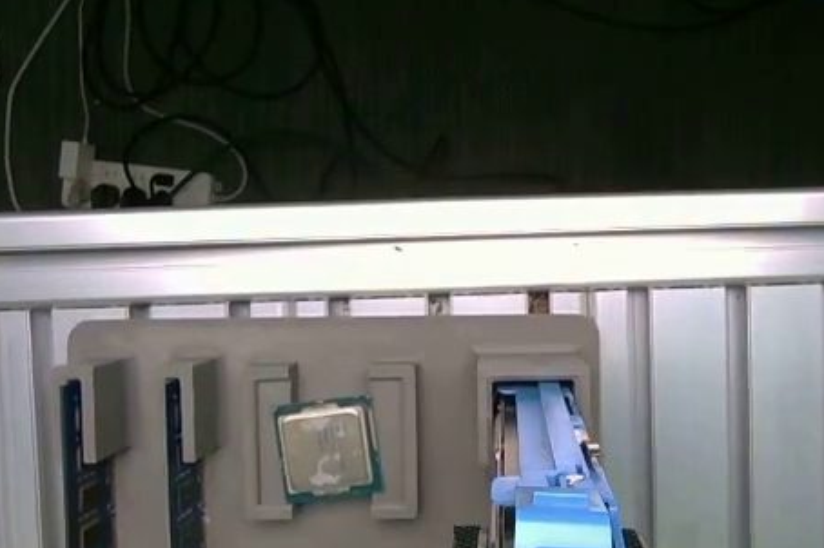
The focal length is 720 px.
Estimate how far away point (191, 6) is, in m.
1.113
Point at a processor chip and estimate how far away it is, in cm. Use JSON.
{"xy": [327, 452], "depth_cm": 26.8}
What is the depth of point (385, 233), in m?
0.286
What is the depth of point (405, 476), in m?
0.271
